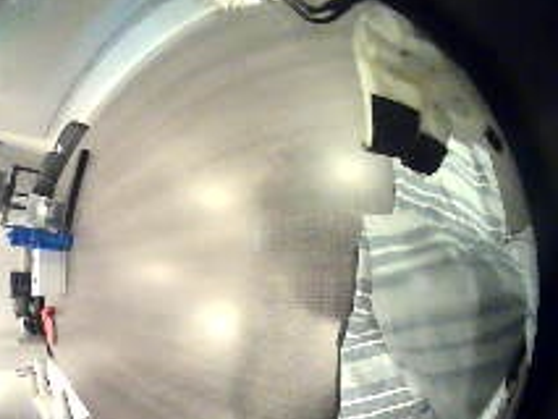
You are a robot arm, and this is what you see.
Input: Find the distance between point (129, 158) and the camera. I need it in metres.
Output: 0.374 m
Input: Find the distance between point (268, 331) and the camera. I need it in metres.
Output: 0.178 m
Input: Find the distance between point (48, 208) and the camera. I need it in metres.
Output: 0.378 m
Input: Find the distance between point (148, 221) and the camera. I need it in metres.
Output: 0.285 m
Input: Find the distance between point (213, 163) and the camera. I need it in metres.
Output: 0.277 m
